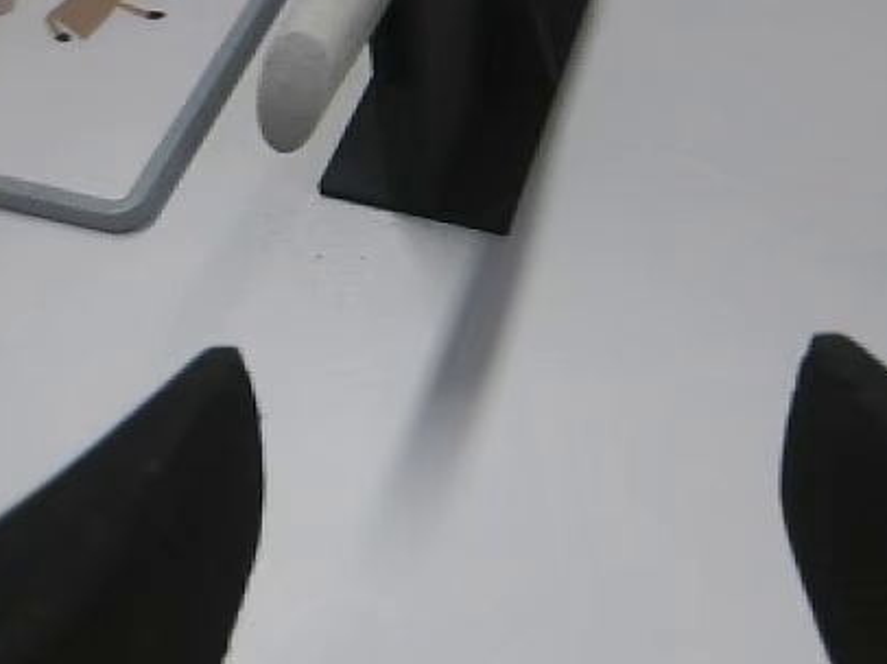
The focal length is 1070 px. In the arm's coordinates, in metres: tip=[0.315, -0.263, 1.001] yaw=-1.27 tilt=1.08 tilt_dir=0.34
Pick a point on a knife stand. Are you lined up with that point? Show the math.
Knife stand: at (479, 5)
Where the gripper would land, going straight down: below the picture
Offset right in the picture ≈ -0.025 m
Offset up in the picture ≈ 0.248 m
Picture right, in the arm's axes = (cos(yaw), sin(yaw)) = (cos(-1.27), sin(-1.27)) = (0.296, -0.955)
Picture up, in the arm's axes = (-sin(yaw), cos(yaw)) = (0.955, 0.296)
Move = offset right × picture right + offset up × picture up = -0.025 × (0.296, -0.955) + 0.248 × (0.955, 0.296) = (0.229, 0.097) m
Target = tip + move = (0.315, -0.263) + (0.229, 0.097) = (0.544, -0.166) m
Length of the move = √(0.229² + 0.097²) = 0.249 m
Lined up (within 0.02 m)? 0.249 ≥ 0.02, so no
